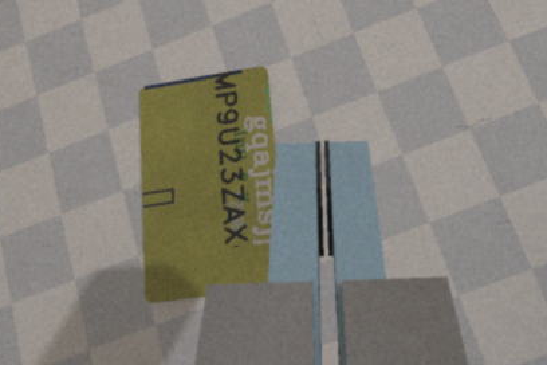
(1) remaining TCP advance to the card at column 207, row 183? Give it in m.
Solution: 0.07 m.
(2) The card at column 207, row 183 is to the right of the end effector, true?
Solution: No.
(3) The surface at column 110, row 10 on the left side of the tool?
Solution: Yes.
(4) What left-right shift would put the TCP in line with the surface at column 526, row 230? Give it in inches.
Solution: 3 in to the right.
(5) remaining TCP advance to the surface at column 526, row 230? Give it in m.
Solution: 0.04 m.
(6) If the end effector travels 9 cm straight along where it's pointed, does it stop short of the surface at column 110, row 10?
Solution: Yes.
